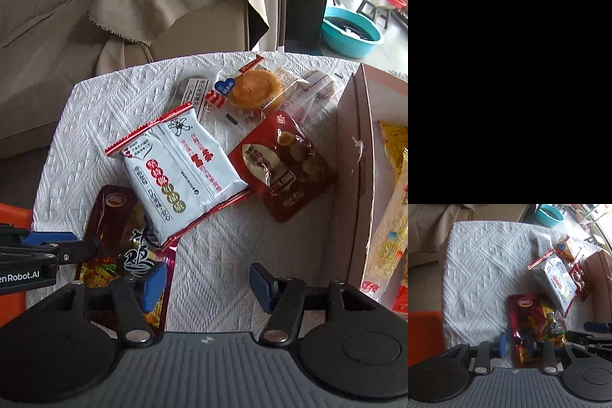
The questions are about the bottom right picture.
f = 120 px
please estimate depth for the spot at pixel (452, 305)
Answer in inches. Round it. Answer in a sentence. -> The distance from the camera to the spot at pixel (452, 305) is 6 in.
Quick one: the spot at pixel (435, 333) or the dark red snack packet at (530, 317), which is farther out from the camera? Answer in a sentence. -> Of the dark red snack packet at (530, 317) and the spot at pixel (435, 333), the one farther from the camera is the spot at pixel (435, 333).
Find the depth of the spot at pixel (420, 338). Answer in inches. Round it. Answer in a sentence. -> Along the camera's viewing axis, the spot at pixel (420, 338) is 12 in out.
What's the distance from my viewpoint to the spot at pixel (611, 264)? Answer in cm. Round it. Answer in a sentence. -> In this image, the depth of the spot at pixel (611, 264) is roughly 24 cm.
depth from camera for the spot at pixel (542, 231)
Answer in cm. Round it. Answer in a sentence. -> From where the picture was taken, the spot at pixel (542, 231) is about 24 cm away.
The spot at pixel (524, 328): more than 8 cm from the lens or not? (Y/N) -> Y
